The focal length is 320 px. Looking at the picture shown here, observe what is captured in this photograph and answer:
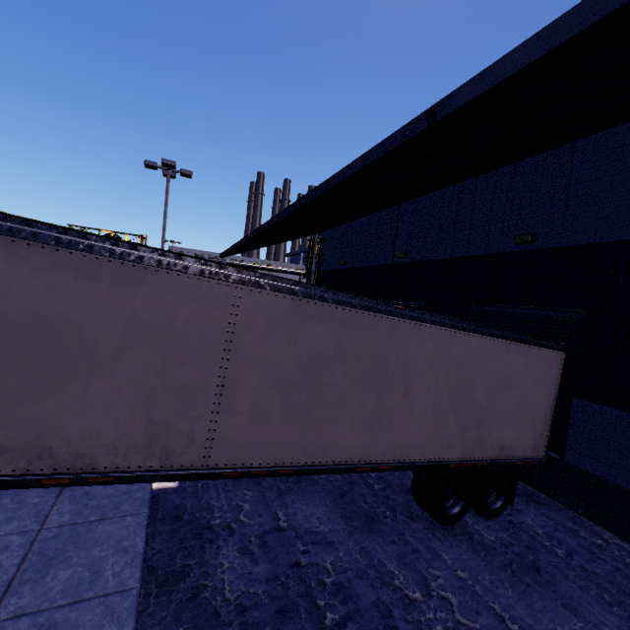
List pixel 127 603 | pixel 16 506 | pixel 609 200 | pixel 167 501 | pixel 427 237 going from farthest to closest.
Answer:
1. pixel 427 237
2. pixel 609 200
3. pixel 167 501
4. pixel 16 506
5. pixel 127 603

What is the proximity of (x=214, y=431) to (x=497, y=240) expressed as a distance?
9.13 metres

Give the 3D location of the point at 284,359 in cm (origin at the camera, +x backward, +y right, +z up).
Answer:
(-451, -43, -64)

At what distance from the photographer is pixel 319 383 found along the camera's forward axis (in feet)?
15.6

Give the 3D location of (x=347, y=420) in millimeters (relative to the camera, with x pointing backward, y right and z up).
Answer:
(-5031, 527, -1690)

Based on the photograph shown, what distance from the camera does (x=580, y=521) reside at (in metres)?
7.28

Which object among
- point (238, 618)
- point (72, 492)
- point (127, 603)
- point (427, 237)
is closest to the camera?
point (127, 603)

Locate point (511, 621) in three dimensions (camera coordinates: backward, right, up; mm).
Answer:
(-4367, 2723, -4251)

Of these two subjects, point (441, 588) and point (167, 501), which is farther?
point (167, 501)

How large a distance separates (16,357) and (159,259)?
1.76 m

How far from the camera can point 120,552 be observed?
386cm

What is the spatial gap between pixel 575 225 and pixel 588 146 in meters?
1.83

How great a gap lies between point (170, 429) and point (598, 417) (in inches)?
330

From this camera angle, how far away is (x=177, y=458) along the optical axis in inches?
159

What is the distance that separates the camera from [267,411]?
4469mm

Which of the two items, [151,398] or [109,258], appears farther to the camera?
[151,398]

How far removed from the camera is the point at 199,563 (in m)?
4.46

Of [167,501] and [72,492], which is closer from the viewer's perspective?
[72,492]

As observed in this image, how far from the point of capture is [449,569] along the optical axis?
513cm

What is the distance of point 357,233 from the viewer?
16.4 metres

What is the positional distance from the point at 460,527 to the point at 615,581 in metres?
2.52

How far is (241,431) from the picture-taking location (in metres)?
4.34

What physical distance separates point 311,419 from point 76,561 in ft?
10.5
